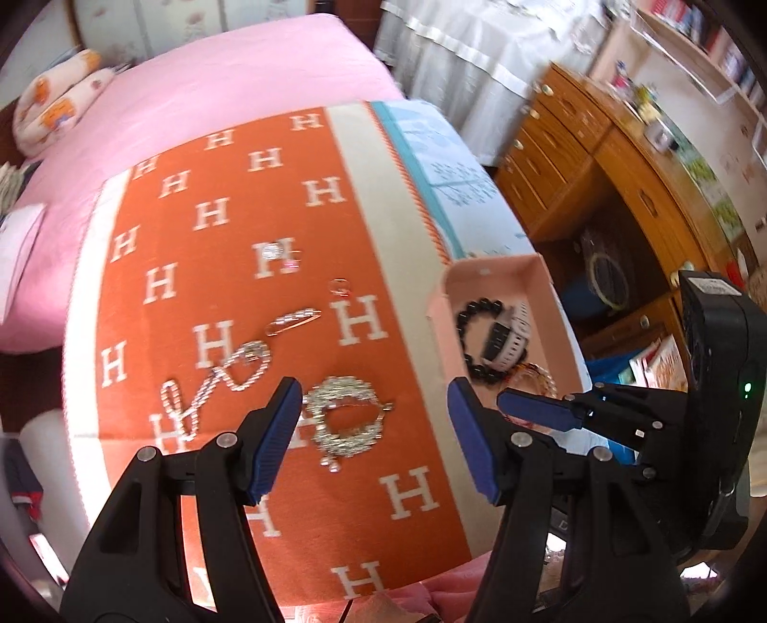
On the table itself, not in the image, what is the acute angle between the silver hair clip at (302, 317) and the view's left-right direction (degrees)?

roughly 24 deg

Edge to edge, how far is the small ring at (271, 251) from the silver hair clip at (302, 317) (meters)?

roughly 0.069 meters

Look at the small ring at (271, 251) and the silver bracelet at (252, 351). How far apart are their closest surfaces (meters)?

roughly 0.094 meters

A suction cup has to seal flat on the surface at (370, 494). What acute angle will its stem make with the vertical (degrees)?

roughly 0 deg

